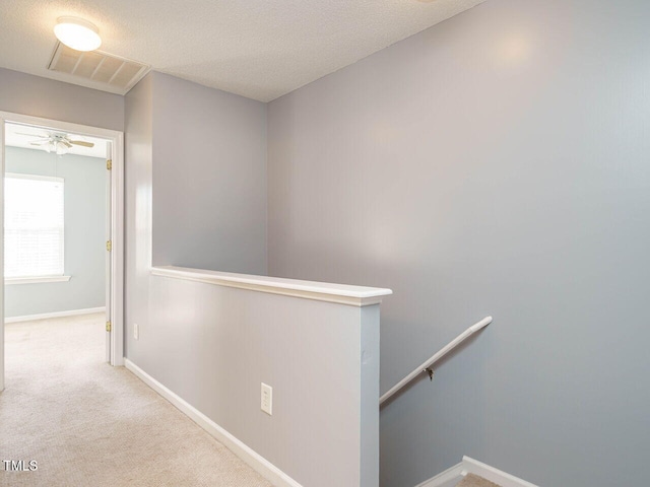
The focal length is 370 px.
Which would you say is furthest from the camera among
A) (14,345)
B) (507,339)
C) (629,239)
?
(14,345)

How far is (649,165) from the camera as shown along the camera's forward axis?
1.52m

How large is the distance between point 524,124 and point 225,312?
1.87 meters

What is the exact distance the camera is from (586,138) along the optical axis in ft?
5.49

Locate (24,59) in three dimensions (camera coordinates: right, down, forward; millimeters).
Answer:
(-2175, -1336, 2674)

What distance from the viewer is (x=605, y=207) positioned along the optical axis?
1625 mm

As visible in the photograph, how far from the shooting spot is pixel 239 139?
3.42 metres

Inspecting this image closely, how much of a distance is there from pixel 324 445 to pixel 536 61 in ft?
6.73

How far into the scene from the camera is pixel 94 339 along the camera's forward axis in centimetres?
428

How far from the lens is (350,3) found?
2.04 metres

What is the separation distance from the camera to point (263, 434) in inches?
71.6

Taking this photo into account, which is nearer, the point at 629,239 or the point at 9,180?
the point at 629,239

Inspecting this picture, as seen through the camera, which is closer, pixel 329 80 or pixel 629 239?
pixel 629 239

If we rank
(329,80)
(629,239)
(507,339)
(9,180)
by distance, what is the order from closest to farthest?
(629,239)
(507,339)
(329,80)
(9,180)

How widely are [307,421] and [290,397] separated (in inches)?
5.1

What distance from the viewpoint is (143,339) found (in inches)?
118

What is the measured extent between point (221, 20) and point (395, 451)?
2982mm

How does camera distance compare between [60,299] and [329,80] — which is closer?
[329,80]

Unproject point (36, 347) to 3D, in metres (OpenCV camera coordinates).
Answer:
(-3.08, 1.11, 3.94)

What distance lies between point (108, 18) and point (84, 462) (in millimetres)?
2471

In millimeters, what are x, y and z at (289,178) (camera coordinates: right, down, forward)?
(-318, -594, 3348)

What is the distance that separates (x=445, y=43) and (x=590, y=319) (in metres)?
1.70

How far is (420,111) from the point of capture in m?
2.33
